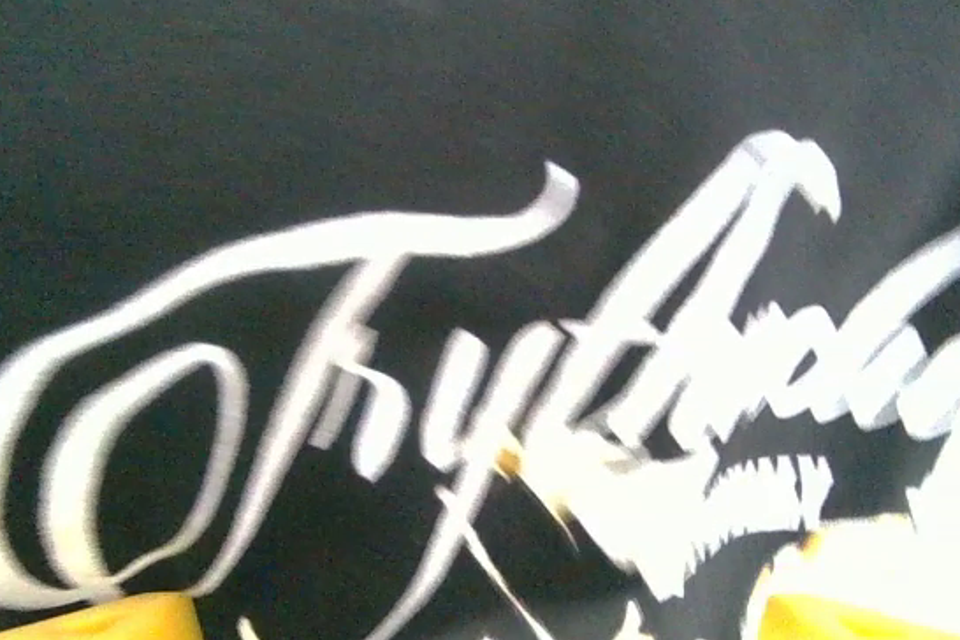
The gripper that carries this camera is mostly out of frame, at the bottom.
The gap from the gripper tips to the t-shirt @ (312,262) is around 5.4 cm.
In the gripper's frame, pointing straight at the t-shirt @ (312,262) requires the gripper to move up.
